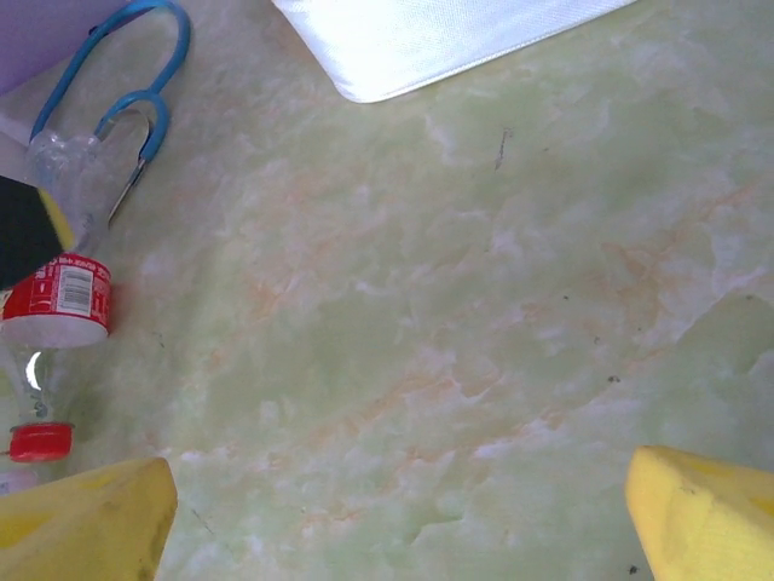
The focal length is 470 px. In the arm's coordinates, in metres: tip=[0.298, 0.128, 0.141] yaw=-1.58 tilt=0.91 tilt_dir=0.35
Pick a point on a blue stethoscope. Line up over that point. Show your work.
Blue stethoscope: pixel (157, 130)
Where the gripper would land: (523, 481)
Offset right in the picture: about -0.262 m
Offset up in the picture: about 0.276 m
Picture right, in the arm's axes = (cos(yaw), sin(yaw)) = (cos(-1.58), sin(-1.58)) = (-0.009, -1.000)
Picture up, in the arm's axes = (-sin(yaw), cos(yaw)) = (1.000, -0.009)
Move = offset right * picture right + offset up * picture up = -0.262 * (-0.009, -1.000) + 0.276 * (1.000, -0.009) = (0.278, 0.260) m
New position = tip + move = (0.298, 0.128) + (0.278, 0.260) = (0.576, 0.388) m
Length of the move = sqrt(0.278^2 + 0.260^2) = 0.381 m
Already lined up (within 0.02 m)? 0.381 >= 0.02, so no
